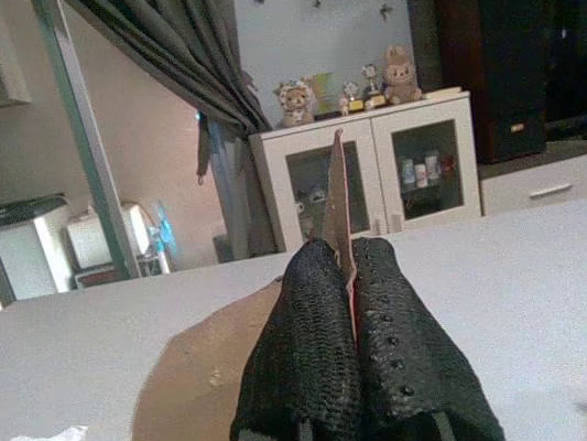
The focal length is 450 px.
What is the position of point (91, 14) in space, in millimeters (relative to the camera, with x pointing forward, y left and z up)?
(1285, 579, 590)

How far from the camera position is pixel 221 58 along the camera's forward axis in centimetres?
138.3

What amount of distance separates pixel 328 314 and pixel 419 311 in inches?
0.56

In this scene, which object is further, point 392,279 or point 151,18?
point 151,18

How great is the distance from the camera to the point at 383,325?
6.4cm

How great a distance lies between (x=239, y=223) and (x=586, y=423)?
1.307 m

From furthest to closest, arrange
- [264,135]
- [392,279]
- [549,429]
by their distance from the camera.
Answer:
[264,135]
[549,429]
[392,279]

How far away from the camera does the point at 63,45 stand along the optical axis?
1381 mm

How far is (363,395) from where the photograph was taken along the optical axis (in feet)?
0.189

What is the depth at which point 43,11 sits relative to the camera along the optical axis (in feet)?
4.421

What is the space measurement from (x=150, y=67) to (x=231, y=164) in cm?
38.9

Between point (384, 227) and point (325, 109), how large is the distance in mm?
445

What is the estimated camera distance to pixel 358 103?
146.2cm

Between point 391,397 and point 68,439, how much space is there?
0.364m

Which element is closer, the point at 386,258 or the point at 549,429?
the point at 386,258

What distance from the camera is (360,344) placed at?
0.207 ft

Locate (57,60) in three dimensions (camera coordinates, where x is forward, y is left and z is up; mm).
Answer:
(1379, 725, 494)

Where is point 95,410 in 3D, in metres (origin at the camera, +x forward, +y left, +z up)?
(0.381, 0.170, -0.163)

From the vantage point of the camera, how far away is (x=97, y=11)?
129.7 centimetres

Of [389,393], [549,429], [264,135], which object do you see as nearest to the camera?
[389,393]

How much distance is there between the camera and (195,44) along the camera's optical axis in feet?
4.477

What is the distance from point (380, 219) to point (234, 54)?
0.687 m

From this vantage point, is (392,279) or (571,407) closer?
(392,279)
